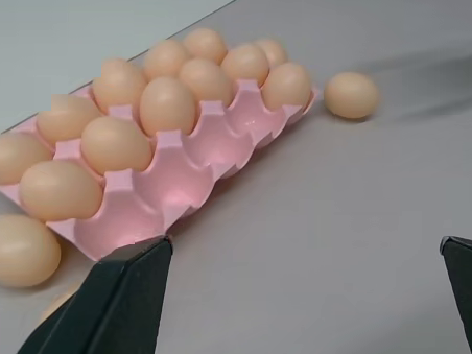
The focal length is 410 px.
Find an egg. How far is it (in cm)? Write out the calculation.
Pixel: (14, 249)
Edges: (14, 215), (14, 286)
Span in the image = 286 - 215 = 71 px
True span ≈ 3.9 cm
Depth = focal length * true span / span in the image = 410 * 3.9 / 71 = 22.5 cm
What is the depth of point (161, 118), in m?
0.281
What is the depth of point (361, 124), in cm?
36.1
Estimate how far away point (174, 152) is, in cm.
27.2
